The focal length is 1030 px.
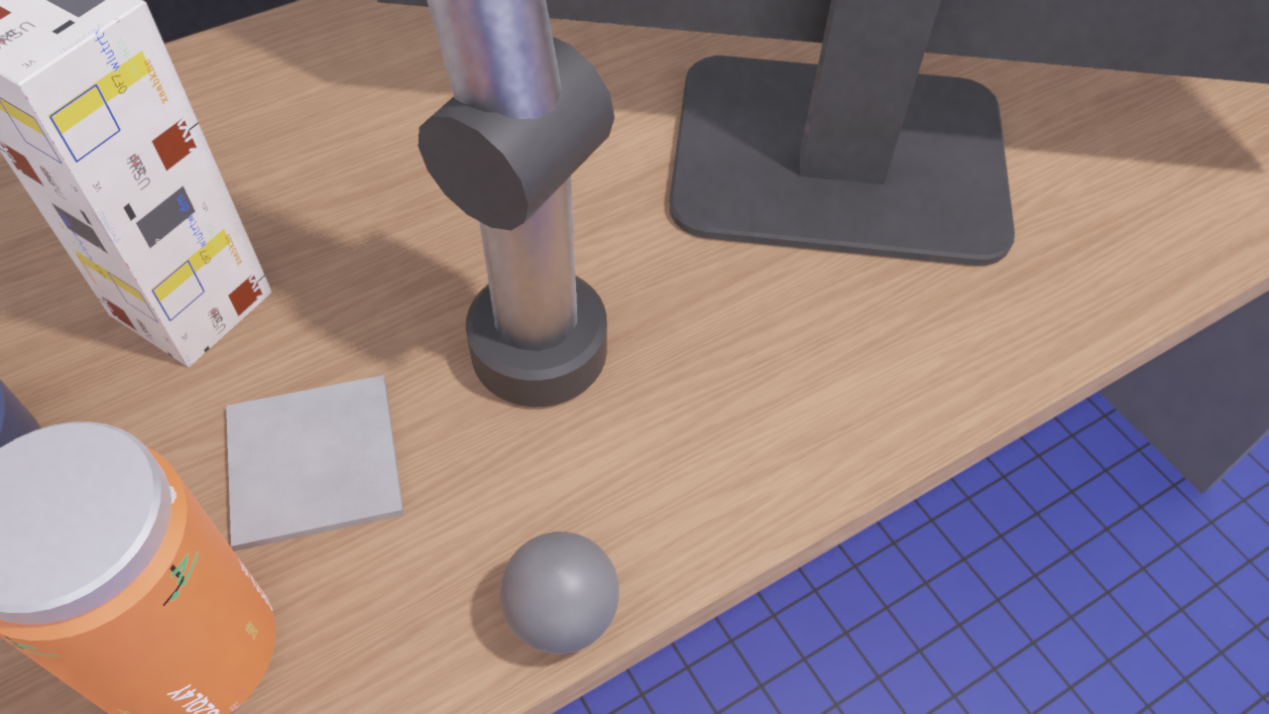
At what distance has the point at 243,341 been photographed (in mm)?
603

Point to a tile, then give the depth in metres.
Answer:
(311,462), 0.551 metres

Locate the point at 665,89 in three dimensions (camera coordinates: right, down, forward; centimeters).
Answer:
(2.2, -19.0, 73.4)

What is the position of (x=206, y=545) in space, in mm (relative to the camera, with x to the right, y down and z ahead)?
(-171, 76, 413)

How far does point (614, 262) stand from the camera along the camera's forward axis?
25.30 inches

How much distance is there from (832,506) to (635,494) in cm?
10.5

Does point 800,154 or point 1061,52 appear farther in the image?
point 800,154

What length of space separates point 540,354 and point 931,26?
0.924ft

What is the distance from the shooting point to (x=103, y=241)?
20.08 inches

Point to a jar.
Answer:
[124, 577]

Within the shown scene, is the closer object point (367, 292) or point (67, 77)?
point (67, 77)

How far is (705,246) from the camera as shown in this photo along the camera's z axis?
0.651 metres

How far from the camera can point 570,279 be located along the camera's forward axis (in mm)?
532

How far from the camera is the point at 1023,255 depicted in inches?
25.68

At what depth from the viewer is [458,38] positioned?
399mm

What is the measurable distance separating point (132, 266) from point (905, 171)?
18.37 inches

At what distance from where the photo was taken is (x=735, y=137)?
694 millimetres

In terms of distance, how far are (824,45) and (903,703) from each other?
80.3 centimetres

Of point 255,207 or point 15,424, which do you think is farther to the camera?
point 255,207
